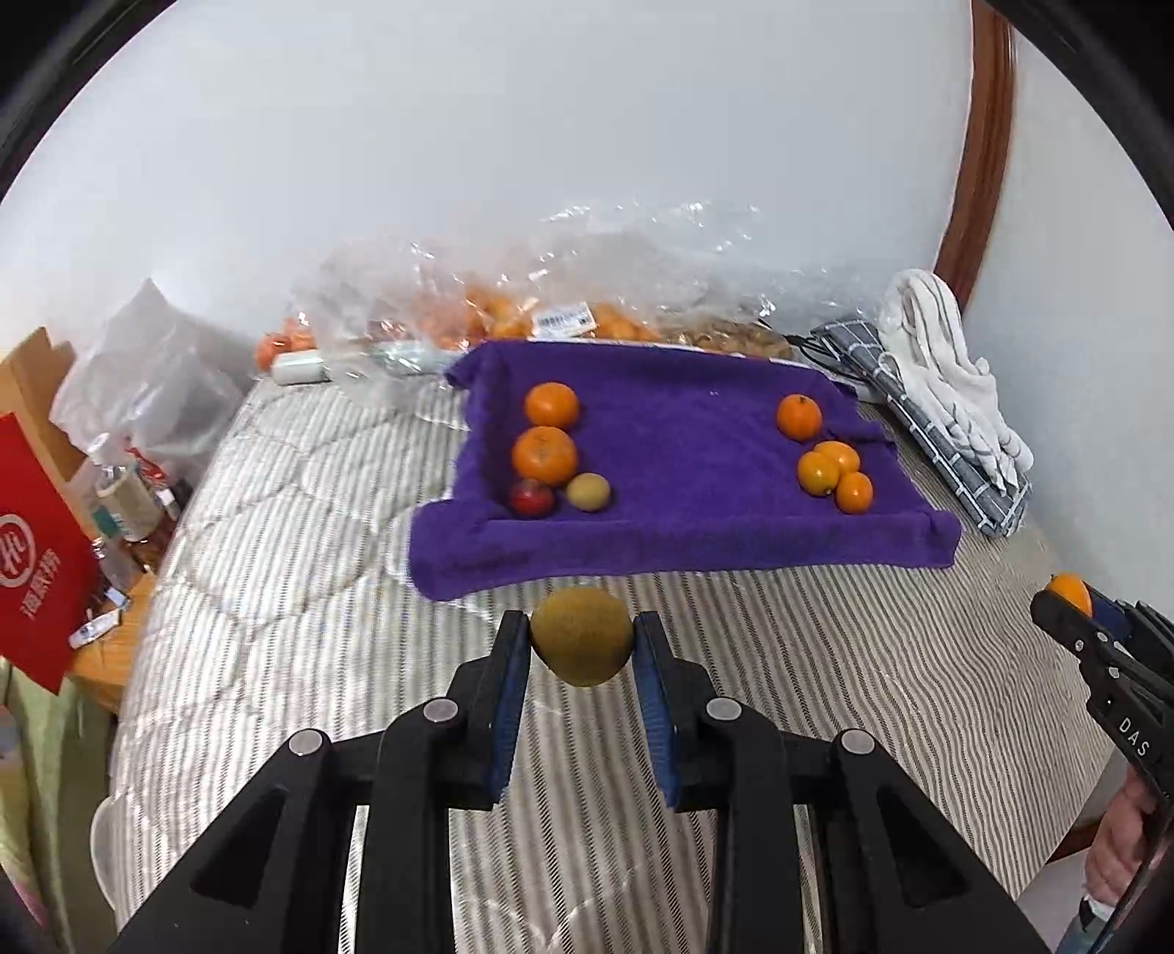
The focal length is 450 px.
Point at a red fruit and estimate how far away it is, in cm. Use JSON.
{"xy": [530, 497], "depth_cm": 26.0}
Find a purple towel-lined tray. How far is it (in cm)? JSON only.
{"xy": [683, 547], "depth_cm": 24.5}
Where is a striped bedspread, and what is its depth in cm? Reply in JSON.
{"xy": [294, 588], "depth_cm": 22.2}
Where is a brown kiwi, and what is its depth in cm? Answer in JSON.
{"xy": [582, 644], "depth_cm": 11.1}
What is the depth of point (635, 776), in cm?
17.7
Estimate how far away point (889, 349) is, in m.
0.42
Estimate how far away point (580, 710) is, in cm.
19.8
